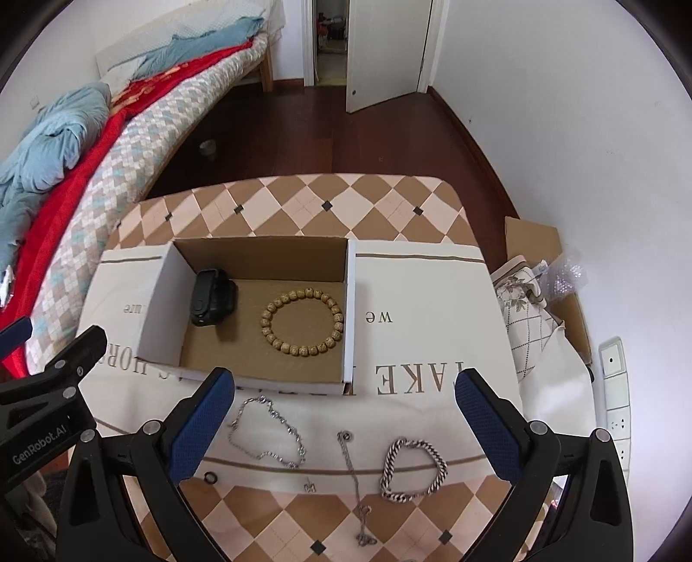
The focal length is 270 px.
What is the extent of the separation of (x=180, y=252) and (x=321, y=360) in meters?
0.180

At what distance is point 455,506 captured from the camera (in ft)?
0.585

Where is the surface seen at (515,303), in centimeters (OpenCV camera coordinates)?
(41.1, 2.4, 54.6)

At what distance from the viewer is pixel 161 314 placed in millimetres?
205

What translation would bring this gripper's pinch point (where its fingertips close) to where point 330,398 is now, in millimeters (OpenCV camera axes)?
(-14, 58, 100)

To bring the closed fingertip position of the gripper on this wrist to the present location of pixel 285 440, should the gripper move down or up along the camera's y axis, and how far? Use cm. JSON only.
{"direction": "down", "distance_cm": 9.5}

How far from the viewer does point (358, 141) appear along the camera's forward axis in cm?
116.6

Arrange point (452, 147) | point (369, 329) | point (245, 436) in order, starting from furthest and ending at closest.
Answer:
point (452, 147) → point (369, 329) → point (245, 436)

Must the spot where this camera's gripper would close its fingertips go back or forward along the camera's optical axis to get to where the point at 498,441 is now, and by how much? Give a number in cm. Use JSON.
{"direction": "back", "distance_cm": 6.1}

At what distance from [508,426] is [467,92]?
1.680 m

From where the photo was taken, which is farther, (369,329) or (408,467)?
(369,329)

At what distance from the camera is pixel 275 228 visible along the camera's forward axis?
314 millimetres

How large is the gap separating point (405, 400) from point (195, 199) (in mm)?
388

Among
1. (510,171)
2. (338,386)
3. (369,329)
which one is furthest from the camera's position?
(510,171)

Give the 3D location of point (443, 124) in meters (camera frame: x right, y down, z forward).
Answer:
(0.616, -1.053, 1.333)

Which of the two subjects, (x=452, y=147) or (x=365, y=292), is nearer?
(x=365, y=292)

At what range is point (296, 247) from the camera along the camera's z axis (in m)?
0.234

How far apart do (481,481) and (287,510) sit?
186mm

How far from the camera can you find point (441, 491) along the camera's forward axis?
0.187 metres

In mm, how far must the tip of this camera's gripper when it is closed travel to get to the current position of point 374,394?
119

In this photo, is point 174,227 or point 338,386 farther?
point 174,227

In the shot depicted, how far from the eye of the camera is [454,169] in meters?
1.107

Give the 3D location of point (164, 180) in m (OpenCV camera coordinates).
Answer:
(-0.920, -0.578, 1.044)

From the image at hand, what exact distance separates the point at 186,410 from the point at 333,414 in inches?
6.72

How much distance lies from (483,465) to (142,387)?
36.7 cm

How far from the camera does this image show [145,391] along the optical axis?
0.217m

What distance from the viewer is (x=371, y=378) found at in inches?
9.39
